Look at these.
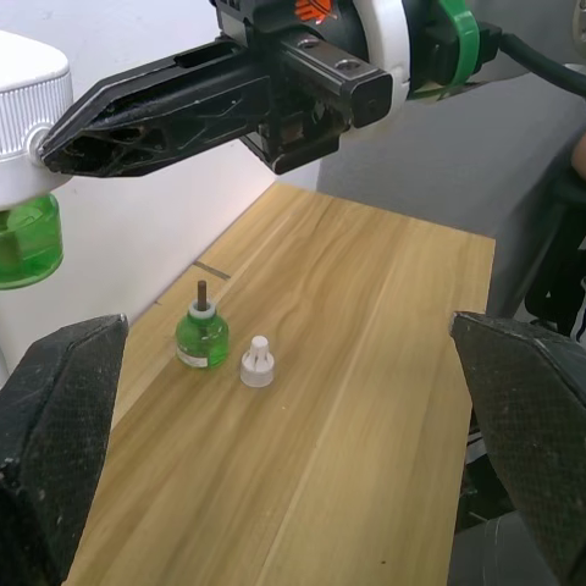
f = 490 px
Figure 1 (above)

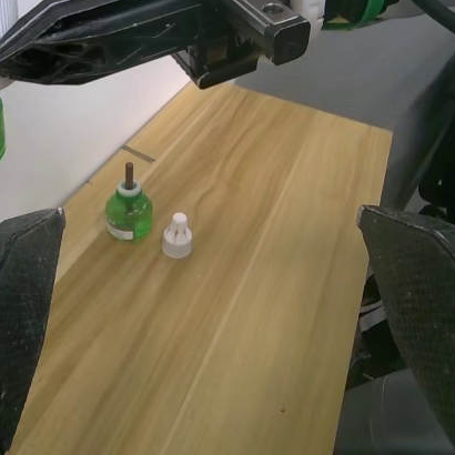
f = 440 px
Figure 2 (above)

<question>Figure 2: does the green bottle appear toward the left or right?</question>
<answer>left</answer>
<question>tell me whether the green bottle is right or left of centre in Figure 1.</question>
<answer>left</answer>
